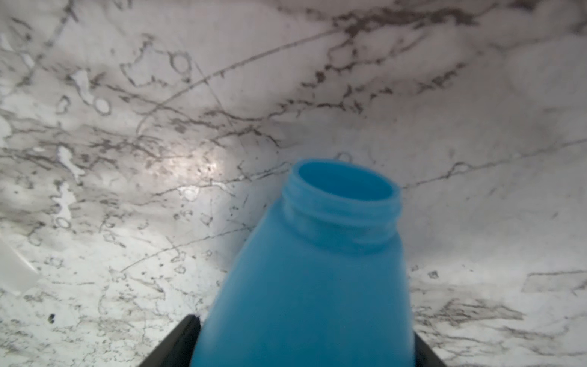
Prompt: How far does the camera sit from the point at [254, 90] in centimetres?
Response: 7.1 centimetres.

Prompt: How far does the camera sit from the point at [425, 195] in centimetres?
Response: 8.6 centimetres.

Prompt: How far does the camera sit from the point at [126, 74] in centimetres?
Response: 7.0 centimetres.

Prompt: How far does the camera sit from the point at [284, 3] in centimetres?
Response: 6.1 centimetres.

